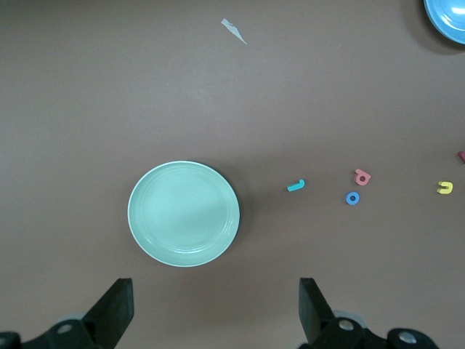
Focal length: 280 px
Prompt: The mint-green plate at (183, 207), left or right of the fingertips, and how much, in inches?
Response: With respect to the gripper tips, the lateral displacement of the mint-green plate at (183, 207) is 3.3 inches left.

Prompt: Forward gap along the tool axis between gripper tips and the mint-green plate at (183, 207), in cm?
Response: The forward distance from the fingertips along the tool axis to the mint-green plate at (183, 207) is 35.3 centimetres.

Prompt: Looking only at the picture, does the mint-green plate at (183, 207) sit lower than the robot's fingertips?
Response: No.

